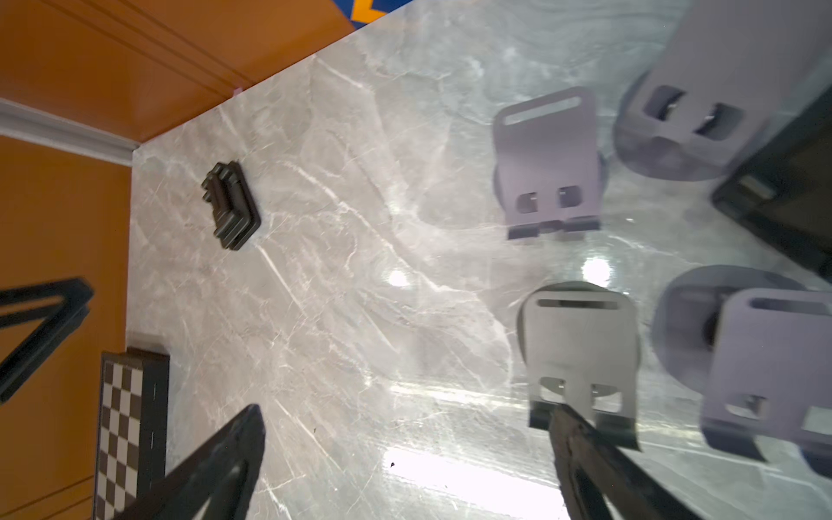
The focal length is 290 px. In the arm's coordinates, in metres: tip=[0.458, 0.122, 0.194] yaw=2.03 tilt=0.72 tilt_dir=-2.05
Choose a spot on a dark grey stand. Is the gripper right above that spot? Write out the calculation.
Dark grey stand: at (581, 341)
Spot straight below the gripper: (503, 334)
Error right in the image ≈ 0.056 m
Error up in the image ≈ 0.010 m (as if seen from straight overhead; perspective puts the point's pixel below the landing spot)
Image right, in the arm's axes = (cos(yaw), sin(yaw)) = (cos(2.03), sin(2.03)) = (-0.443, 0.896)
Image up, in the arm's axes = (-sin(yaw), cos(yaw)) = (-0.896, -0.443)
Move = error right × image right + error up × image up = 0.056 × (-0.443, 0.896) + 0.010 × (-0.896, -0.443) = (-0.034, 0.046) m
New position = tip + move = (0.458, 0.122) + (-0.034, 0.046) = (0.424, 0.168) m
Distance to move = √((-0.034)² + 0.046²) = 0.057 m
Lined up (within 0.02 m)? 0.057 ≥ 0.02, so no
